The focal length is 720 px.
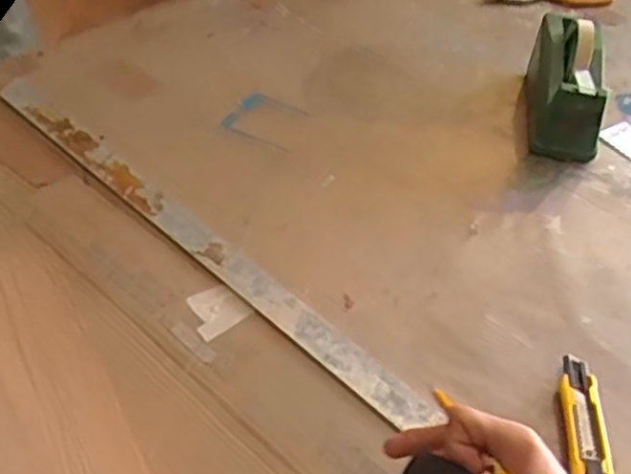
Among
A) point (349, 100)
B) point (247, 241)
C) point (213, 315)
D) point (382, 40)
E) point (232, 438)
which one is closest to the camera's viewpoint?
point (232, 438)

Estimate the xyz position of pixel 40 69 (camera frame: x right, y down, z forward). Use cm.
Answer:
(-34.8, -21.2, 93.3)

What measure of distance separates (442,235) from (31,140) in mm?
483

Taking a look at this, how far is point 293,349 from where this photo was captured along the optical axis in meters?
0.66

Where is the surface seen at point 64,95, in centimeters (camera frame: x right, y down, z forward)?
(-30.7, -17.4, 90.1)

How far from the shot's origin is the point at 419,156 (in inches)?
33.01

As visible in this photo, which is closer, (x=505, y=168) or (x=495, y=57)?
(x=505, y=168)

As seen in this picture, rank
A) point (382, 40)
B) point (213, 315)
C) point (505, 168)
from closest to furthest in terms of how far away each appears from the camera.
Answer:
point (213, 315) → point (505, 168) → point (382, 40)

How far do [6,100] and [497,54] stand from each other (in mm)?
676

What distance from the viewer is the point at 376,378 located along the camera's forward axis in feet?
2.06

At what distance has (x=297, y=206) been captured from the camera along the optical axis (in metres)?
0.79

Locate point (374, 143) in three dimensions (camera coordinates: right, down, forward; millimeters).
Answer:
(69, -109, 845)

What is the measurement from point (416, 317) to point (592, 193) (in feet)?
0.98

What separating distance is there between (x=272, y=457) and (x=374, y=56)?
0.62 meters

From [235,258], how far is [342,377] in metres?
0.17

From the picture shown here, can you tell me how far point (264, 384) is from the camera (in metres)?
0.63

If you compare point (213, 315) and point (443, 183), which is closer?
point (213, 315)

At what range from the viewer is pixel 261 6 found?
1.12 m

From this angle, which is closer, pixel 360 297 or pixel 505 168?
pixel 360 297

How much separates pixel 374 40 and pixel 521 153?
31.1 centimetres

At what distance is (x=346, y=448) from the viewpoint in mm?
585

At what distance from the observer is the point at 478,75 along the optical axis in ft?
3.29

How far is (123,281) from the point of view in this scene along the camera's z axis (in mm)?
703
